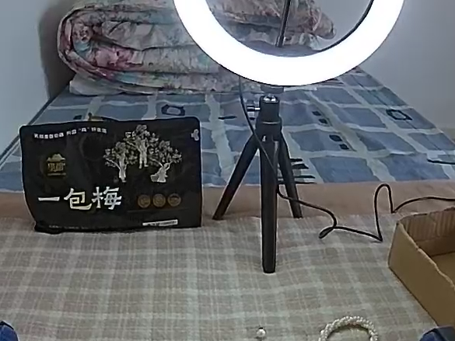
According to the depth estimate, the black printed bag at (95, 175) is 595 millimeters from the camera.
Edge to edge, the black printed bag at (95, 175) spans 143 millimeters.
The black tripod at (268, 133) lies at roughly 557 millimeters from the camera.
